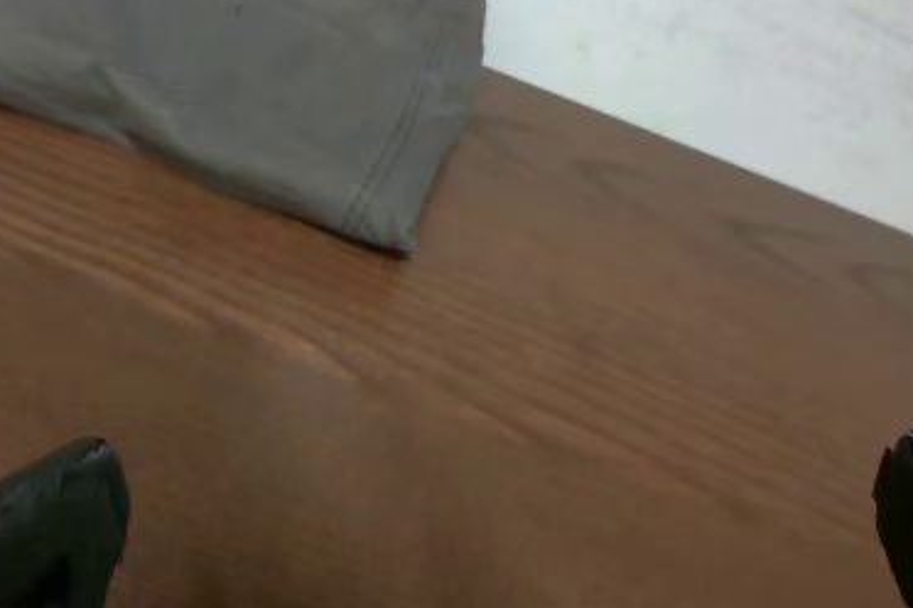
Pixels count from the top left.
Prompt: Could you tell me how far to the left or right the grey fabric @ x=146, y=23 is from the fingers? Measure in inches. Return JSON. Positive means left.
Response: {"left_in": 7.4}

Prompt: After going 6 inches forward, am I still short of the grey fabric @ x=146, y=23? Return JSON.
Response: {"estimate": true}

